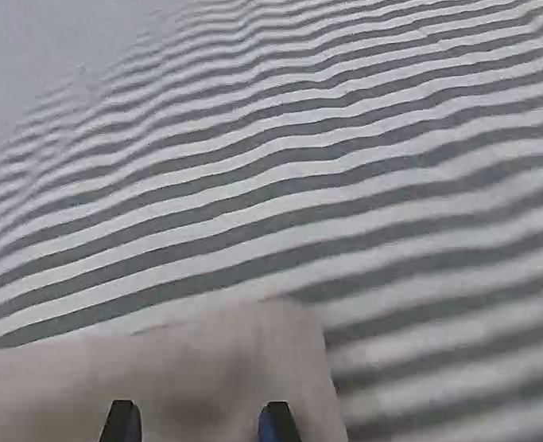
<question>Between the striped sheet at x=440, y=133 and the surface at x=29, y=138, which is at greater depth?</question>
<answer>surface at x=29, y=138</answer>
<question>Report the point-to-point distance between the surface at x=438, y=54 and the striped sheet at x=440, y=133. Give it in millimeters. No need to be exact. Just the number.</question>
<answer>63</answer>
<question>Camera distance of the surface at x=319, y=254, in millimeters? No need to be exact. Just the number.</question>
<answer>180</answer>
<question>i need the depth for the surface at x=10, y=415
Give it in millimeters. No need to be exact. Just the number.</question>
<answer>138</answer>
